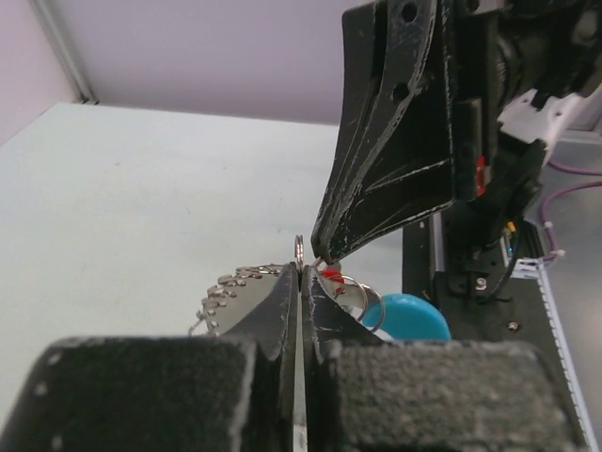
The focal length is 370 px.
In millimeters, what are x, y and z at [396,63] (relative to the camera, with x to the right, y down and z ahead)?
(41, -73, 162)

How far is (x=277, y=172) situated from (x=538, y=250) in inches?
14.93

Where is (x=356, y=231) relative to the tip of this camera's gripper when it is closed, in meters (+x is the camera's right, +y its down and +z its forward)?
(0.027, -0.017, 0.026)

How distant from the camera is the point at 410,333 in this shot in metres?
0.185

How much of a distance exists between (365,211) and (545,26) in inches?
6.39

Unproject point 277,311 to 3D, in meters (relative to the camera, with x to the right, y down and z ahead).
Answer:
(-0.007, 0.021, 0.096)

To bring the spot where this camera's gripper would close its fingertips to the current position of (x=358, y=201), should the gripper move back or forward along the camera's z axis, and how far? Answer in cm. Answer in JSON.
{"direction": "forward", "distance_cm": 2.1}

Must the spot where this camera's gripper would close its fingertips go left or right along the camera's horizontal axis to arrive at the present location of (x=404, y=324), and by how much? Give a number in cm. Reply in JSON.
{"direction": "right", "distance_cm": 5.2}

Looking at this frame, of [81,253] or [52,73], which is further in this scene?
[52,73]

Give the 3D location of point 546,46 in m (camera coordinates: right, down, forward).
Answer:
(0.147, -0.110, 0.220)

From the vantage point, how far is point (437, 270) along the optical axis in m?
0.443

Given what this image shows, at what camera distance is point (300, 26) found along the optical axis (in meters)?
0.635

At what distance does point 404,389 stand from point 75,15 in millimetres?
906

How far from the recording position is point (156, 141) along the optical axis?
2.144 ft

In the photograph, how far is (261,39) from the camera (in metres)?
0.663

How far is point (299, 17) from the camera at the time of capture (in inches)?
24.57

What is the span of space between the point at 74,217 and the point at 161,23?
40.2cm

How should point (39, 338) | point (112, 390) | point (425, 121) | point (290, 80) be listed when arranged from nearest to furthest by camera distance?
point (112, 390), point (425, 121), point (39, 338), point (290, 80)

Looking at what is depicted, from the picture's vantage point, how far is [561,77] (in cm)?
23.6

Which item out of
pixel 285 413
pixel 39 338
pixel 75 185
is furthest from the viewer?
pixel 75 185

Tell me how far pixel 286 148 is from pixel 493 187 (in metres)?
0.355

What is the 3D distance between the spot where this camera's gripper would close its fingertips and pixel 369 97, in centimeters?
9.1

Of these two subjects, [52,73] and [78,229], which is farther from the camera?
[52,73]

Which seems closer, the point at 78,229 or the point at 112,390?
the point at 112,390

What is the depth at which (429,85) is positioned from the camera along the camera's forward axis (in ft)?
0.553

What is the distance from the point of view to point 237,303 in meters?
0.168

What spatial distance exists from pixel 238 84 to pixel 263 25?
0.126 meters
